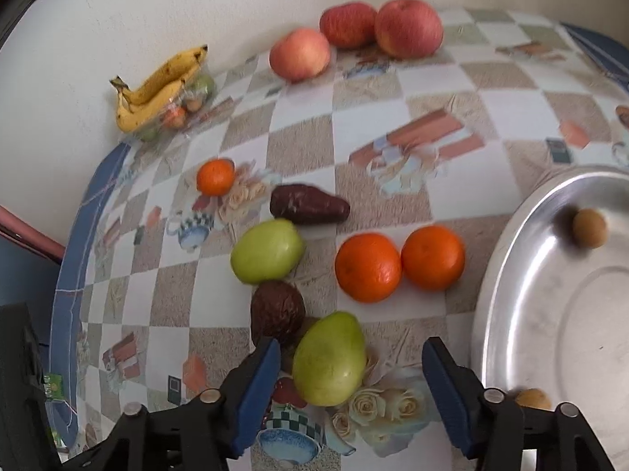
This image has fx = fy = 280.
How wide is the green apple @ (328, 365) from the gripper's point of view? No need to be exact. Don't use digits.
four centimetres
How much is the distance from the steel plate @ (572, 326) to the small orange @ (368, 271)? No need to be exact. Don't use digits.
thirteen centimetres
Before I do anything, I need to know how wide the small orange @ (368, 271) is. No need to be exact. Don't use digits.
four centimetres
Compute the depth of the green apple @ (328, 365) in camera coordinates. No need to be exact. Don't use digits.
thirteen centimetres
